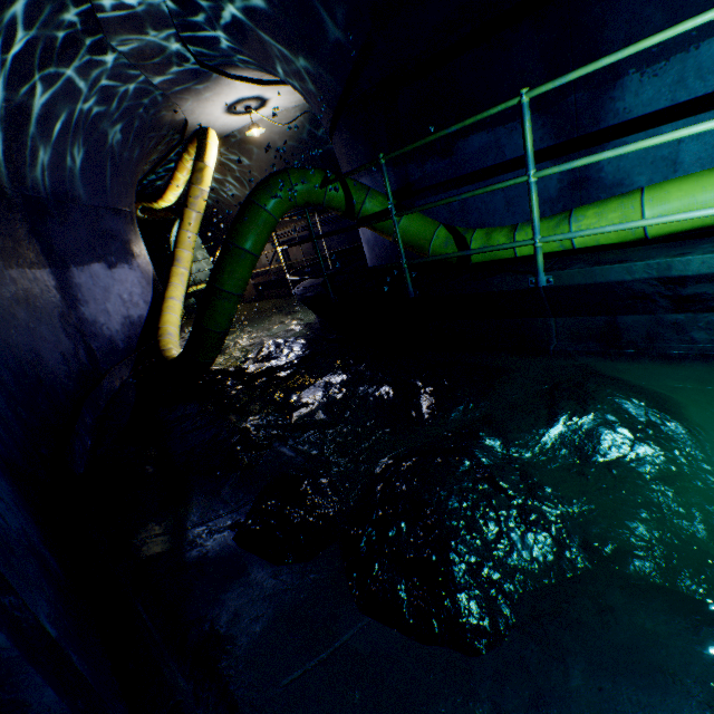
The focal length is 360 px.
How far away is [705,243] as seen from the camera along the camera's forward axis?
7.85ft

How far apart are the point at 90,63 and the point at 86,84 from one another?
1.10 ft

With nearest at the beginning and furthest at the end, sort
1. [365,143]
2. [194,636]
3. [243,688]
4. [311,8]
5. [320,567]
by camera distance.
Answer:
[243,688]
[194,636]
[320,567]
[311,8]
[365,143]

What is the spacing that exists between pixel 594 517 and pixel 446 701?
107 centimetres

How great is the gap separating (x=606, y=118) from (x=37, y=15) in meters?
5.89

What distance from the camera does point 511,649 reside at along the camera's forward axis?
1.29 meters

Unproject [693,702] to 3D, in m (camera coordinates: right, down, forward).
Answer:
(1.01, 1.03, 1.07)

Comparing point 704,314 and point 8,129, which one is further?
point 8,129

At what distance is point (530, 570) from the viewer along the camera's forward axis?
1.53m

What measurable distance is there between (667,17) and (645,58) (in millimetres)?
246

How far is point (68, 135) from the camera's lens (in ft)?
17.6

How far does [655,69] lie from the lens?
2898mm

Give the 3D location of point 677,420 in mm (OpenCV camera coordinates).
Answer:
(1842, 362, 2051)

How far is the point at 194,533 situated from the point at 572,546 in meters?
1.98

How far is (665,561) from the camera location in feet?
4.96

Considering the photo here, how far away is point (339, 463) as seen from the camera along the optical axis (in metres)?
2.68

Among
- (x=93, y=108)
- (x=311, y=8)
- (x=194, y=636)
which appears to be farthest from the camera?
(x=93, y=108)

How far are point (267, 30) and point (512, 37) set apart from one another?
3.09m

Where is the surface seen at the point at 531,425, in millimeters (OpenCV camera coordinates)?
(1149, 452, 2350)

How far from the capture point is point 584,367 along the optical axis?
2.80 metres

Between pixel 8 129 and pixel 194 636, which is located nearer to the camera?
pixel 194 636

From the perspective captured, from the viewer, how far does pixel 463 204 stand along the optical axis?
435 centimetres

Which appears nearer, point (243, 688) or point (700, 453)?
point (243, 688)
